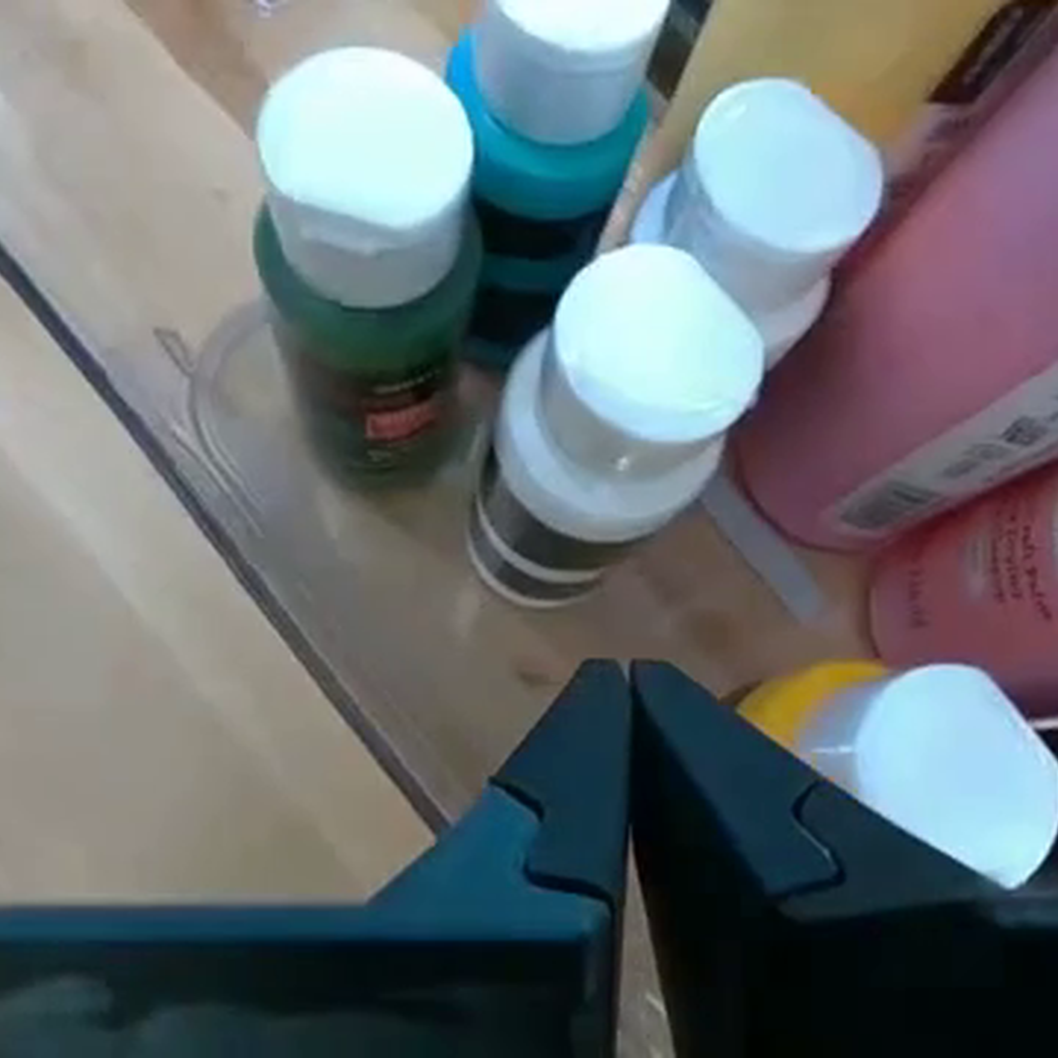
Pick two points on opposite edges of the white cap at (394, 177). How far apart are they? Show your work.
True size ~ 2.5 cm
Edge pixels: (265, 177), (468, 177)
Size in the image = 468 - 265 = 203 px
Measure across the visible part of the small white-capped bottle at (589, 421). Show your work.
True size ~ 3.2 cm
Edge pixels: (515, 368), (694, 496)
Size in the image = sqrt((694 - 515)**2 + (496 - 368)**2) = 220 px
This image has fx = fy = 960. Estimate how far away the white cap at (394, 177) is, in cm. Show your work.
Distance = focal length * true size / size in the image = 960 * 2.5 / 203 = 11.8 cm
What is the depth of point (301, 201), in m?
0.117
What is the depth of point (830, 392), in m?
0.177
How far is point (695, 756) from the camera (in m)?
0.078
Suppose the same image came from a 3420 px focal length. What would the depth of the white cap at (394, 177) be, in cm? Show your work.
Distance = focal length * true size / size in the image = 3420 * 2.5 / 203 = 42.1 cm
